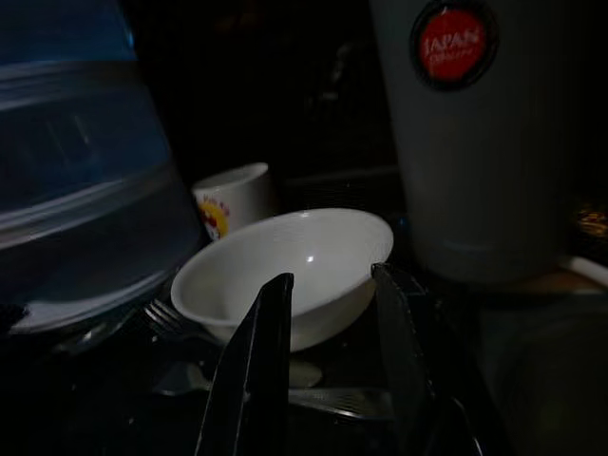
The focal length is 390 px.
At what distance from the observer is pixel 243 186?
0.383 meters

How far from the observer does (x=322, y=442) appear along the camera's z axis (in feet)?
0.597

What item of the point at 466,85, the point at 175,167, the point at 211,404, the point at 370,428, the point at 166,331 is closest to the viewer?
the point at 211,404

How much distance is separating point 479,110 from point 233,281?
21.6 cm

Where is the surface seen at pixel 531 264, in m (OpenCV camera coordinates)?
(0.154, 0.029, 0.259)

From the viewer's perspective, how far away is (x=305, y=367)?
0.229m

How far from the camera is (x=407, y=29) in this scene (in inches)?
8.91

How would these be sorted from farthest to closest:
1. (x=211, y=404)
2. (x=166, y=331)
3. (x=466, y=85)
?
(x=166, y=331)
(x=466, y=85)
(x=211, y=404)

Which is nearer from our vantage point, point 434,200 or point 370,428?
point 370,428

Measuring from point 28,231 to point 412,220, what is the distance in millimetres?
316

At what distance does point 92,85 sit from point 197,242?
0.620 feet

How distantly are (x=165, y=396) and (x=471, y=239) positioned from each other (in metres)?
0.221

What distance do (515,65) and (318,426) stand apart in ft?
0.711

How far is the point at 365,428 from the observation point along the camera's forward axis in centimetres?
18.3

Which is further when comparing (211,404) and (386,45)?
(386,45)

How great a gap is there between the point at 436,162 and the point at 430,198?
0.088ft

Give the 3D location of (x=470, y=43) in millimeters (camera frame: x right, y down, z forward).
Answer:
(91, -97, 210)

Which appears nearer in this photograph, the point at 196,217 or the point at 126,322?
the point at 126,322

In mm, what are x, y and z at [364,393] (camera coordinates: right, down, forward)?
(31, 90, 201)

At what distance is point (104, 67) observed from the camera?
340mm

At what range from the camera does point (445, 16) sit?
0.211m

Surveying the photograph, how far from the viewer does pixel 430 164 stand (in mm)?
257

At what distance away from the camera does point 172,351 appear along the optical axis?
277 millimetres
